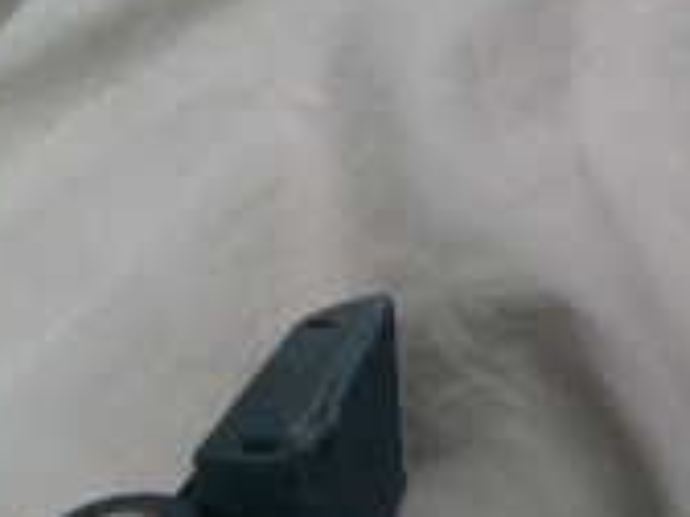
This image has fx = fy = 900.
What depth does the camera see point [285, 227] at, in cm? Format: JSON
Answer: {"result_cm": 12.9}
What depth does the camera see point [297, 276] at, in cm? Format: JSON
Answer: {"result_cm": 12.3}
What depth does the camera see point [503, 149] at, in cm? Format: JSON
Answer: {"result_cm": 12.6}
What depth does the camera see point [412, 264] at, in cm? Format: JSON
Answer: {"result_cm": 11.5}
